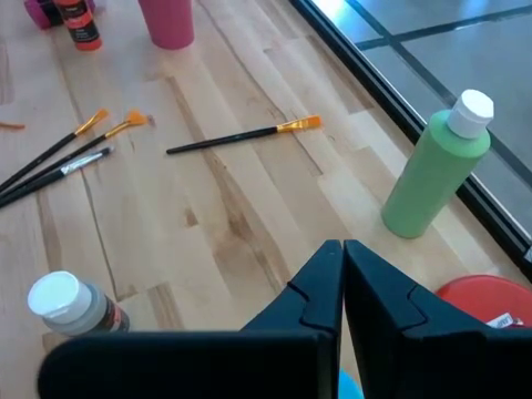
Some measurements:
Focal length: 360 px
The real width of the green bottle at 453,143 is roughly 1.8 inches.
